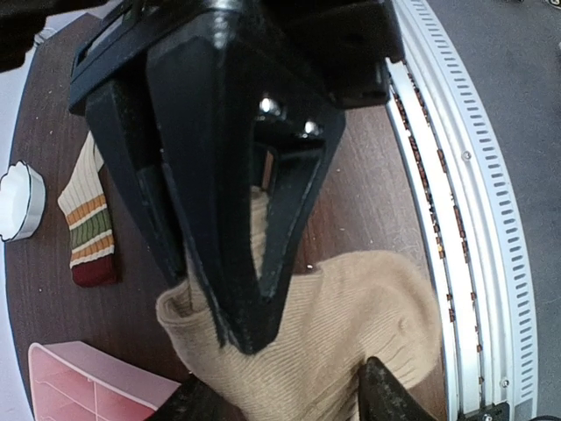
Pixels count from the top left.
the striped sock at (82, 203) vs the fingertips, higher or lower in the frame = Higher.
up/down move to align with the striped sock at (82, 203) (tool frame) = 39mm down.
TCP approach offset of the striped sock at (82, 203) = 265mm.
